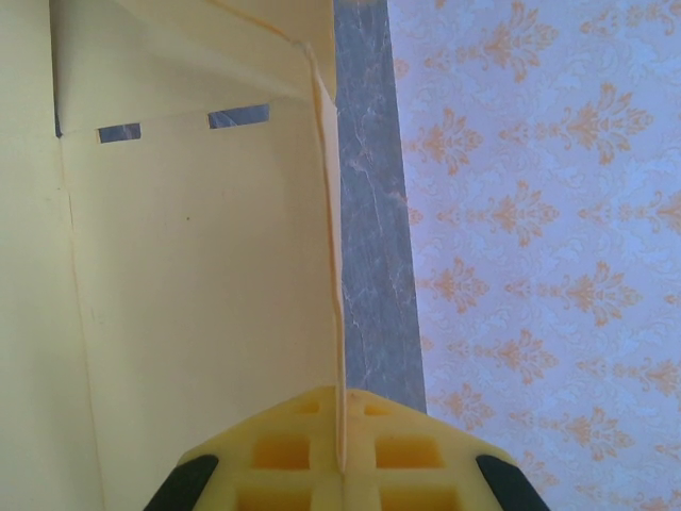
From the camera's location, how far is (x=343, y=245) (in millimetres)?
302

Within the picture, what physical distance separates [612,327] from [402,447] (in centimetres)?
36.5

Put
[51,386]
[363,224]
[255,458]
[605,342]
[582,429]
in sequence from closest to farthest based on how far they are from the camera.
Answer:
[255,458], [51,386], [363,224], [605,342], [582,429]

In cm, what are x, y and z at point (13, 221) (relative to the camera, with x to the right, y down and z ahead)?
(-10.1, -0.9, 12.6)

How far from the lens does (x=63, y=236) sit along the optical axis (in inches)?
5.46

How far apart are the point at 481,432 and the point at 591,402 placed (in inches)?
4.81

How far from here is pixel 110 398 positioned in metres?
0.152

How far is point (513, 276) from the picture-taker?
391 millimetres

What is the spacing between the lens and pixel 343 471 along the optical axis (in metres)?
0.060

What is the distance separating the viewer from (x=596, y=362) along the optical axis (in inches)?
14.77

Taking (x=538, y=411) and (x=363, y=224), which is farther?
(x=538, y=411)

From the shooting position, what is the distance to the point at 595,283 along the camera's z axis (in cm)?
35.6

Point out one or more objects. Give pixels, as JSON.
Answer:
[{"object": "upright box panel", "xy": [192, 277]}]

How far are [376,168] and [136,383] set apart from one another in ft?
0.801

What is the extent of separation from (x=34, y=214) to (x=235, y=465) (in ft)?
0.381

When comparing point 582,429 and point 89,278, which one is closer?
point 89,278

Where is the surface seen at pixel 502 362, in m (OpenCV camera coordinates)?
(0.161, 0.113, 0.423)

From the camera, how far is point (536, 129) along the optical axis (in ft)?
1.132
